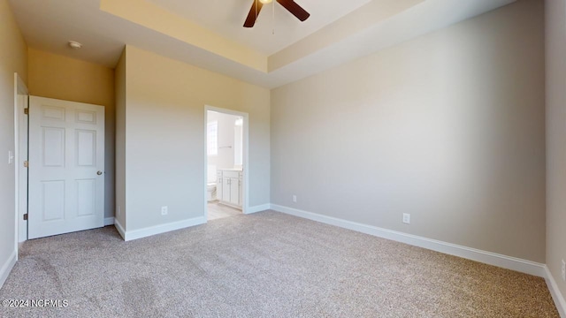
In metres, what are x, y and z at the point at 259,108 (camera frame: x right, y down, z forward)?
(-0.49, -1.06, 4.79)

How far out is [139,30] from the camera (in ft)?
8.92

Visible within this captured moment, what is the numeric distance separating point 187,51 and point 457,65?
11.1ft

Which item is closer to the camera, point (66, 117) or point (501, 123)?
point (501, 123)

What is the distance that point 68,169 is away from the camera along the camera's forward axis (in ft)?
11.0

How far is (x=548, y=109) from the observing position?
2.00 meters

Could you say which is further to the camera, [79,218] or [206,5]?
[79,218]

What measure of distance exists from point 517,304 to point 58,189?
5.24m

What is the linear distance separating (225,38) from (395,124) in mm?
2729

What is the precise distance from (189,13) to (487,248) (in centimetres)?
431

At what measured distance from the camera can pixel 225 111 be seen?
4230 millimetres

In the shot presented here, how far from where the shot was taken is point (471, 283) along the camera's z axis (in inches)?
79.2

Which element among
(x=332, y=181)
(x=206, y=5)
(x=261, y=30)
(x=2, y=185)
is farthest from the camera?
(x=332, y=181)

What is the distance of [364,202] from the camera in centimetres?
341

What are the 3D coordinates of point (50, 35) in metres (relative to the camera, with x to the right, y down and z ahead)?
(-2.84, -1.51, 2.82)

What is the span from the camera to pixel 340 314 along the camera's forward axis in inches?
63.6

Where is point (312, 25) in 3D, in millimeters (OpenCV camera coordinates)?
(395, -1785, 3068)

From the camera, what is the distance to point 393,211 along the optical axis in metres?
3.11

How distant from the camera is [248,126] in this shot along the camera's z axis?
4.59 meters

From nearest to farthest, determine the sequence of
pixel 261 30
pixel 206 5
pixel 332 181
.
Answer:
pixel 206 5, pixel 261 30, pixel 332 181

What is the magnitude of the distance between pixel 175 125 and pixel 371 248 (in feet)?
10.7

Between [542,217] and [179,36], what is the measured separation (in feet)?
14.2

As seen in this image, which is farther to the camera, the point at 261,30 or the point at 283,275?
the point at 261,30
